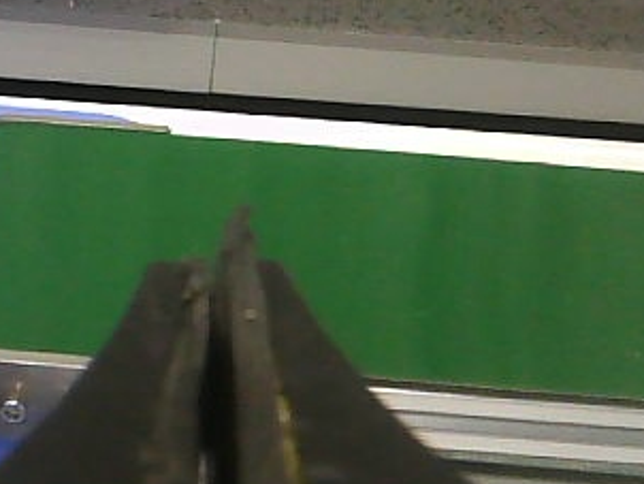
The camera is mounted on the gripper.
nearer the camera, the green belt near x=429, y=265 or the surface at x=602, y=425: the surface at x=602, y=425
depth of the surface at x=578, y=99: 0.645 meters
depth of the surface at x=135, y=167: 0.410 meters
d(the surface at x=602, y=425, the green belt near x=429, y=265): 0.080 meters
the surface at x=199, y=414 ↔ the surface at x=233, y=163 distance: 0.331 meters
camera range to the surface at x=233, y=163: 0.424 meters
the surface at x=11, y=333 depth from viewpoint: 0.311 meters
